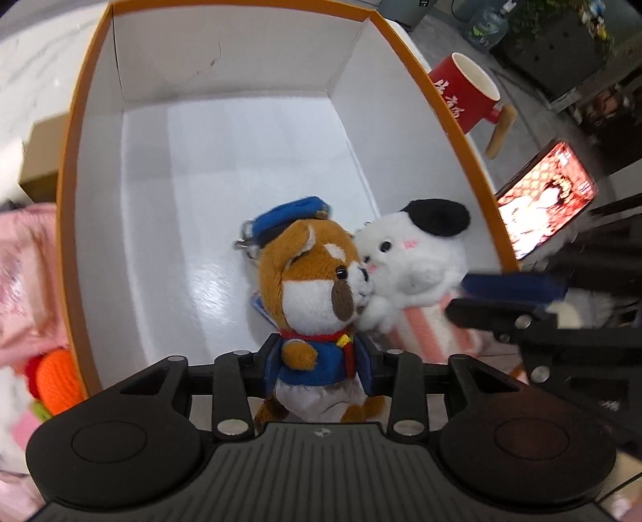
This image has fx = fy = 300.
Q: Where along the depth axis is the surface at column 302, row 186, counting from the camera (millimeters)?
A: 243
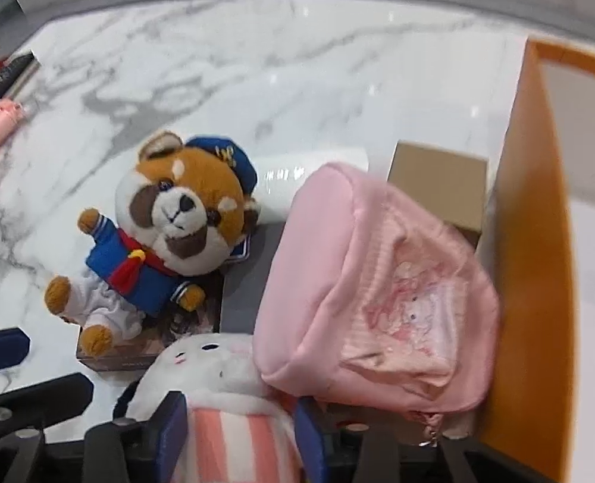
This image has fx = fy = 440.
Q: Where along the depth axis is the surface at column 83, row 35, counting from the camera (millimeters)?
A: 554
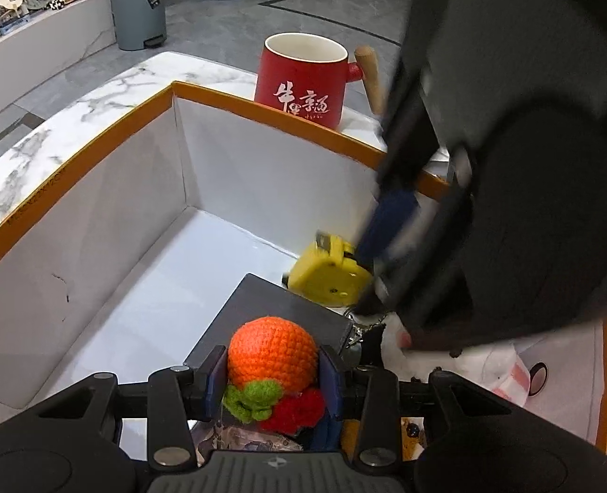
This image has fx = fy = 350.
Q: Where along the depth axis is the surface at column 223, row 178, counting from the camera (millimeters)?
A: 257
